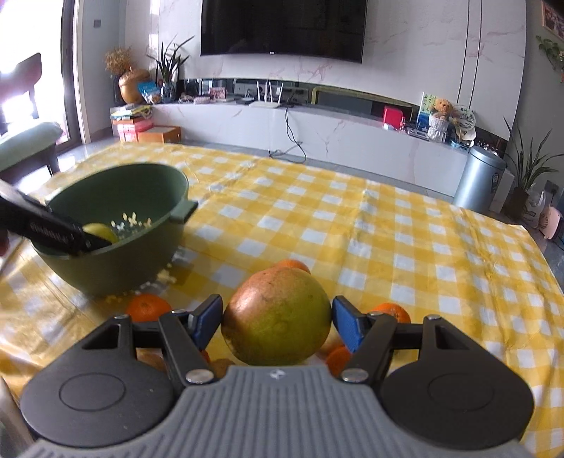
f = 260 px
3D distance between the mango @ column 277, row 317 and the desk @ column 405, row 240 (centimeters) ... 30.2
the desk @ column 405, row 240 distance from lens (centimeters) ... 35.4
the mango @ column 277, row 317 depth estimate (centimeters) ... 11.9
